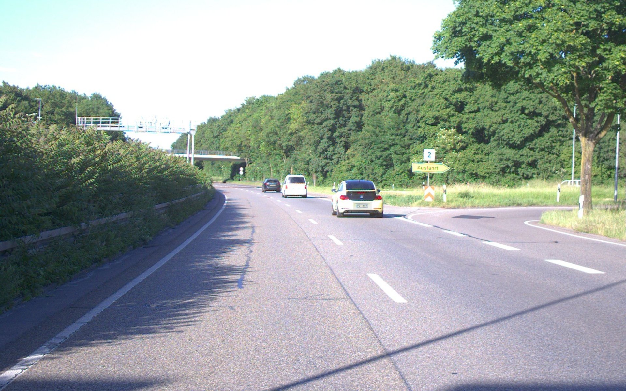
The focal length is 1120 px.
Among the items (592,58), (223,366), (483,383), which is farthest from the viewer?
(592,58)

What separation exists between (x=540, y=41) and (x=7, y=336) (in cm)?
3299

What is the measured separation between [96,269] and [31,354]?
26.5 feet

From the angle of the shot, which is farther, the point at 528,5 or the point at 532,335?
the point at 528,5

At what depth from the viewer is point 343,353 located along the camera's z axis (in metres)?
10.0

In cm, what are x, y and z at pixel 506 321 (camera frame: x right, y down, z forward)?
(217, 143, 1238)

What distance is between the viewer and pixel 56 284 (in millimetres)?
14536

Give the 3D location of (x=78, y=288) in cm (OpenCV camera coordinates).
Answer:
(-327, 135, 1570)

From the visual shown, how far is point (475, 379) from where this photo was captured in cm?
872

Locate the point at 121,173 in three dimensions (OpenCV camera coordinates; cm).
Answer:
(-370, -35, 2176)

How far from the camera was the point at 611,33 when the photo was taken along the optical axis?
44.8m

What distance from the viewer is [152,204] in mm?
26156

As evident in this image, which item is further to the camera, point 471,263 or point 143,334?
point 471,263

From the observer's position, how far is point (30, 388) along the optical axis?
8187 millimetres

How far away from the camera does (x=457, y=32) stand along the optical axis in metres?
44.6

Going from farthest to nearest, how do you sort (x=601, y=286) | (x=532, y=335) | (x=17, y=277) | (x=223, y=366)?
(x=601, y=286) → (x=17, y=277) → (x=532, y=335) → (x=223, y=366)

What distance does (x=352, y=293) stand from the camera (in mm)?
15247

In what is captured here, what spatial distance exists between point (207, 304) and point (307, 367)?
478cm

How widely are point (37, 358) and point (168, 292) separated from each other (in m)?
5.50

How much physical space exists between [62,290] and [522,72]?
37262 mm

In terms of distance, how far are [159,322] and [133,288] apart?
12.3 ft

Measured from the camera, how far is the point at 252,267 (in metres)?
19.5

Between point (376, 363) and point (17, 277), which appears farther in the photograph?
point (17, 277)
